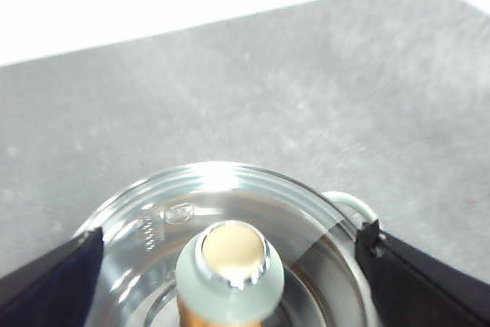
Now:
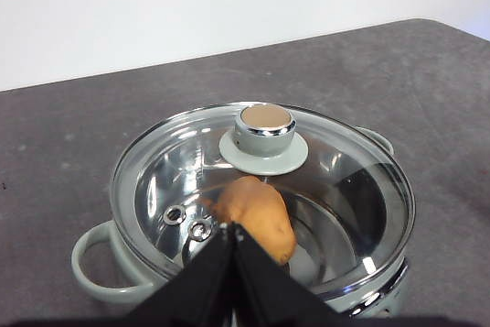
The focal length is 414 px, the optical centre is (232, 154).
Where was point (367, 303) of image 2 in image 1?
out of view
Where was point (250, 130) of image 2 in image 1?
[213, 277]
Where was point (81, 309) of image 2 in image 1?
out of view
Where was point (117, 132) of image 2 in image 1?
[70, 143]
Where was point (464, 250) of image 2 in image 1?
hidden
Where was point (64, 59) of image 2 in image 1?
[5, 41]
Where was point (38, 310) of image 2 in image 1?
out of view
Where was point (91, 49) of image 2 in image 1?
[37, 27]
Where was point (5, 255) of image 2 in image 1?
out of view
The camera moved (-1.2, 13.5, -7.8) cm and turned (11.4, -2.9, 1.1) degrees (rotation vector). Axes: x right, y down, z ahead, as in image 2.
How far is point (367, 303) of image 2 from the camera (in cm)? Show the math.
Match in image 1: out of view, so can't triangulate
Depth: about 26.6 cm
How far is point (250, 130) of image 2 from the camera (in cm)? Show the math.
Match in image 1: (213, 277)
Lens distortion: small
Corrected for the turn = (213, 277) rotated by (-11.4, 2.9, -1.1) degrees = (237, 374)
Disparity in y = 374 - 130 = 244 px
Pixels from centre = 374 - 154 = 220 px
Depth = (focal length * move down - pixels from centre * move ahead) / disparity = (414 * 13.5 - 220 * (-7.8)) / 244 = (5589 - (-1716)) / 244 = 7305 / 244 = 29.9 cm
